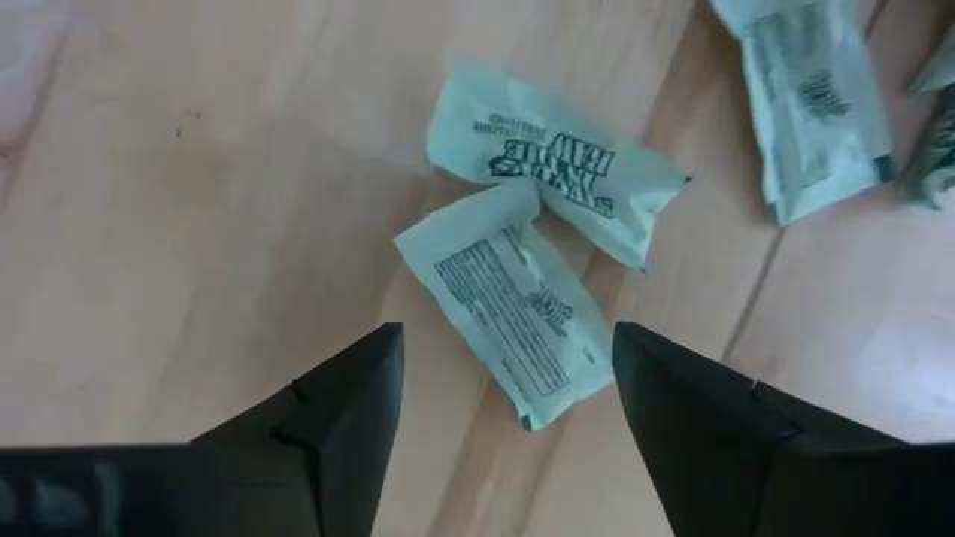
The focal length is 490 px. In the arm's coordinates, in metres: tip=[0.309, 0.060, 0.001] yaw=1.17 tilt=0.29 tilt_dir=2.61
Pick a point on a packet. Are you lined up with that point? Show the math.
Packet: at (499, 278)
Spot straight below the gripper: (517, 342)
Gap right in the image ~ -0.004 m
Gap up in the image ~ 0.016 m
Image right, in the arm's axes = (cos(yaw), sin(yaw)) = (cos(1.17), sin(1.17)) = (0.390, 0.921)
Image up, in the arm's axes = (-sin(yaw), cos(yaw)) = (-0.921, 0.390)
Move = gap right * image right + gap up * image up = -0.004 * (0.390, 0.921) + 0.016 * (-0.921, 0.390) = (-0.016, 0.003) m
New position = tip + move = (0.309, 0.060) + (-0.016, 0.003) = (0.293, 0.063) m
Length of the move = sqrt((-0.016)**2 + 0.003**2) = 0.016 m
Lined up (within 0.02 m)? 0.016 < 0.02, so yes
